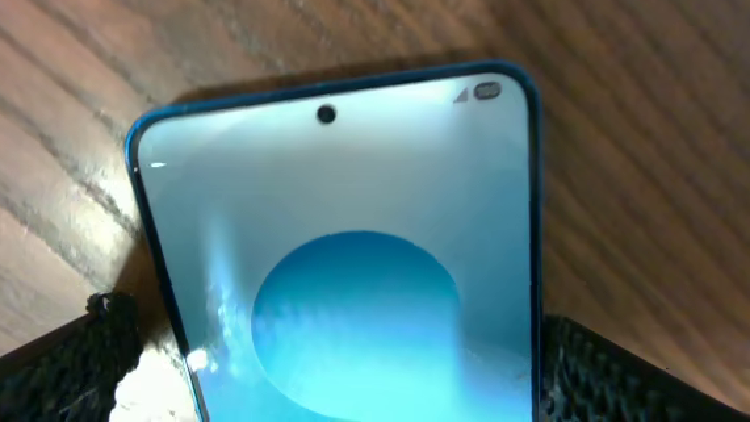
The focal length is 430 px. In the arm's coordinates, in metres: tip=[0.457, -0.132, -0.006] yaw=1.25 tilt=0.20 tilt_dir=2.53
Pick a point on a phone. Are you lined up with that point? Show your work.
Phone: pixel (339, 193)
Going straight down, the gripper lands at: (328, 337)
Error right in the image: about 0.002 m
Error up in the image: about 0.034 m
Image right, in the arm's axes = (cos(yaw), sin(yaw)) = (cos(1.25), sin(1.25)) = (0.315, 0.949)
Image up, in the arm's axes = (-sin(yaw), cos(yaw)) = (-0.949, 0.315)
Move = error right * image right + error up * image up = 0.002 * (0.315, 0.949) + 0.034 * (-0.949, 0.315) = (-0.032, 0.013) m
Goal = tip + move = (0.457, -0.132) + (-0.032, 0.013) = (0.425, -0.119) m
Distance to move = sqrt((-0.032)^2 + 0.013^2) = 0.035 m
Lined up (within 0.02 m)? 0.035 >= 0.02, so no
